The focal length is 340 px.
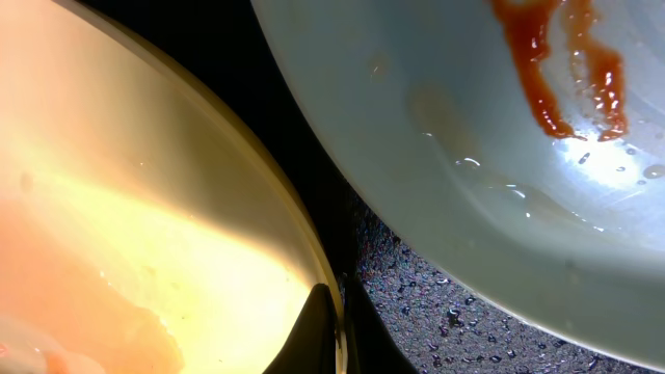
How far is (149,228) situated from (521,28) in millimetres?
104

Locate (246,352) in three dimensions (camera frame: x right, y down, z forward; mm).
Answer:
(-28, 56, 113)

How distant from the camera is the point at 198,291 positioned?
10.5cm

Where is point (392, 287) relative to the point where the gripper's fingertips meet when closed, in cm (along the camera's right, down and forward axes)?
(1.9, -0.5, 0.4)

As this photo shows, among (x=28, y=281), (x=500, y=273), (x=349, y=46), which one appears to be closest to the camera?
(x=349, y=46)

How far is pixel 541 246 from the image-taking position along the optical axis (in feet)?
0.27

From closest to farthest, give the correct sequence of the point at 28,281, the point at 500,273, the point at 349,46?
the point at 349,46
the point at 500,273
the point at 28,281

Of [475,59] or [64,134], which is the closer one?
[475,59]

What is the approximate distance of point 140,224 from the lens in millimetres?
98

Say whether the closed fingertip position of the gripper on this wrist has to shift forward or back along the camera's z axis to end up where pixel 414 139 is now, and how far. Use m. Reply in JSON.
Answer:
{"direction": "back", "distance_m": 0.024}

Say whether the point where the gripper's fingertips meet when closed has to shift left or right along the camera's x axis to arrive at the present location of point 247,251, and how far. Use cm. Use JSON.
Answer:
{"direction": "left", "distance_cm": 2.3}

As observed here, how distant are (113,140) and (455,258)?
0.298ft

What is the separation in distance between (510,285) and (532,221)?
1.8cm

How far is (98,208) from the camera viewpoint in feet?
0.32

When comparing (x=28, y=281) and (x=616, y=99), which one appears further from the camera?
(x=28, y=281)

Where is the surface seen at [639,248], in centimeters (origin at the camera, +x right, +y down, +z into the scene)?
(7.2, 1.5, 7.8)

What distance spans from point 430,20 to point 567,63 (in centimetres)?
2.8

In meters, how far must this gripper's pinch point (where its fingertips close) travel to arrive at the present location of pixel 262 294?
0.02

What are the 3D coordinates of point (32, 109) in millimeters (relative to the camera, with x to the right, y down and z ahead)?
(-76, -19, 85)

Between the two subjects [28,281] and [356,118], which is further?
[28,281]

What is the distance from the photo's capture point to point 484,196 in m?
0.08

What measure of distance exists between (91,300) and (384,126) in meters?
0.12

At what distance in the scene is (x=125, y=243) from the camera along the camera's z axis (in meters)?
0.10

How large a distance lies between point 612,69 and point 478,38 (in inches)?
1.00

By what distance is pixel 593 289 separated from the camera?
8.1cm

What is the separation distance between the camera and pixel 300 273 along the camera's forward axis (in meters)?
0.10

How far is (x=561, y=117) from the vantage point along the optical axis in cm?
6.8
